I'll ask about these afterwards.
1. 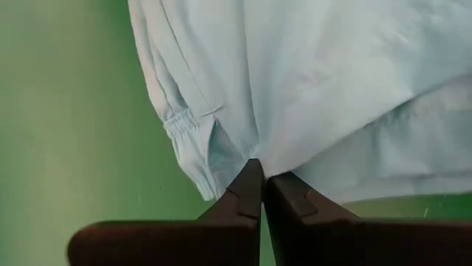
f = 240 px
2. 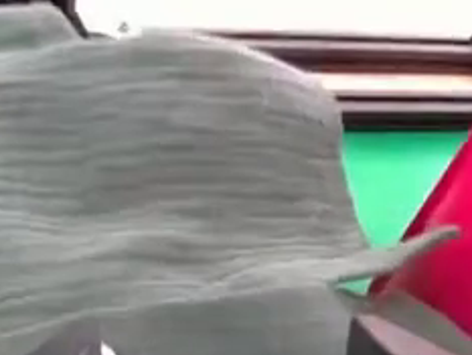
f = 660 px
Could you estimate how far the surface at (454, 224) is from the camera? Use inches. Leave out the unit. 9.7
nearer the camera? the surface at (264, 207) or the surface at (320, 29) surface at (264, 207)
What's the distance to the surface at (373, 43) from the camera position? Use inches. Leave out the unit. 18.7
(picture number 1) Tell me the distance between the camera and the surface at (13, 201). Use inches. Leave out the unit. 7.2
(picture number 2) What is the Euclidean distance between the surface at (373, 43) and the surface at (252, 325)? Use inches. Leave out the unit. 13.4
